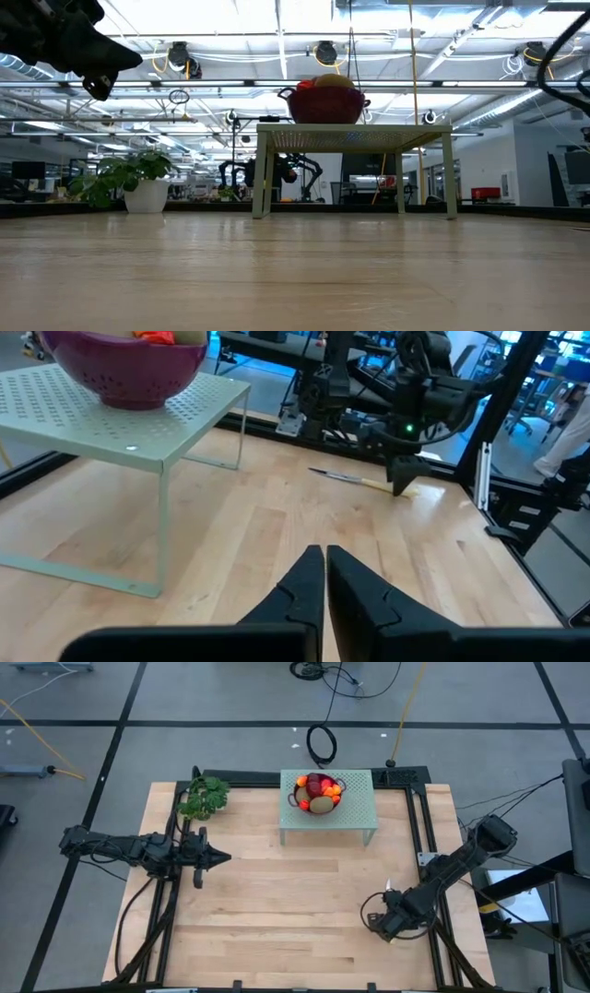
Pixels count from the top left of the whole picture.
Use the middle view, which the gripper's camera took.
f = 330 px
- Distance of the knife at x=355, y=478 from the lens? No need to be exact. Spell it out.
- sixty-four centimetres
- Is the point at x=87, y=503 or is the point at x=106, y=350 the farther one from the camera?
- the point at x=87, y=503
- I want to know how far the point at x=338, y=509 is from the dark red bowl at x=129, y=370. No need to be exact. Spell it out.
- thirty-six centimetres
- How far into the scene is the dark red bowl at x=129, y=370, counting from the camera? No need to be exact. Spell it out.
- twenty-seven centimetres
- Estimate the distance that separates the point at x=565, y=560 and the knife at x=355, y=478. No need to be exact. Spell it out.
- two hundred fifty centimetres
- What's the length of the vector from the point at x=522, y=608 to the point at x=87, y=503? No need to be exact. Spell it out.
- fifty-eight centimetres
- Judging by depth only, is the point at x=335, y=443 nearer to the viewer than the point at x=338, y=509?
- no
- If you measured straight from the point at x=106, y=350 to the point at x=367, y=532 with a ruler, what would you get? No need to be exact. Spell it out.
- forty centimetres
